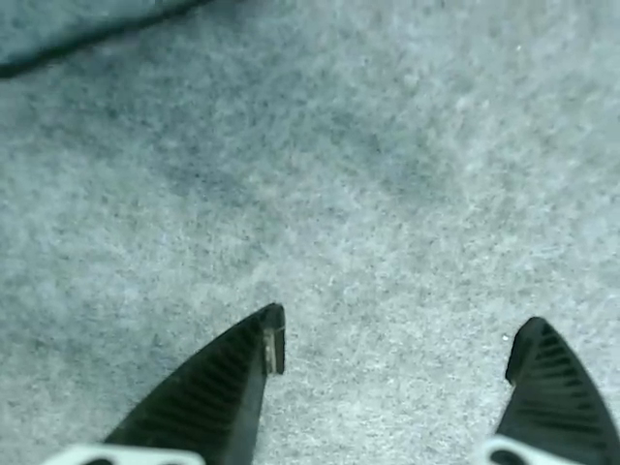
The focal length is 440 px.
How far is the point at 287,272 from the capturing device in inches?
6.03

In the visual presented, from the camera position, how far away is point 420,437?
0.183 meters

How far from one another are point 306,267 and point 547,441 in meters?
0.091

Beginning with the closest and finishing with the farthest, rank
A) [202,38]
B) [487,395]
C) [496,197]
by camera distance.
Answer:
[202,38]
[496,197]
[487,395]

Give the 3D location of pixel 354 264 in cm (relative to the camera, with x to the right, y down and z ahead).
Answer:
(1.1, 1.1, 15.2)

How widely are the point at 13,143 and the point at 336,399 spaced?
14.3cm

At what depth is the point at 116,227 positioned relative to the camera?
145 mm

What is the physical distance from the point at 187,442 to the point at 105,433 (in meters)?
0.127

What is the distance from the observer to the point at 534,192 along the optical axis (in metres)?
0.144

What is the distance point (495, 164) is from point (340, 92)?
5.5 cm

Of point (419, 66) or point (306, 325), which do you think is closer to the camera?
point (419, 66)

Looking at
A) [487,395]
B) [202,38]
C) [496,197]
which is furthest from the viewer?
[487,395]

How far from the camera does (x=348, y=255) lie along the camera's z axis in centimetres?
15.1

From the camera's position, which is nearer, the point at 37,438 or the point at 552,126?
the point at 552,126

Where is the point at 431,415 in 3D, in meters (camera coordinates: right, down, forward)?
(0.045, 0.074, 0.178)

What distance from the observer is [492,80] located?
5.16 inches

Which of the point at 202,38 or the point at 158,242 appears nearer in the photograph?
the point at 202,38

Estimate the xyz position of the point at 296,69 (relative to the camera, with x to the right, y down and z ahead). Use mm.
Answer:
(-7, -48, 128)

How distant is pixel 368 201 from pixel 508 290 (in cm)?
6.2

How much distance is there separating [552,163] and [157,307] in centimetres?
14.3

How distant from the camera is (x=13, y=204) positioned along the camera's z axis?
5.57 inches

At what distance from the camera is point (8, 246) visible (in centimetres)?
14.7

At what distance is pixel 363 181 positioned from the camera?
0.464 ft
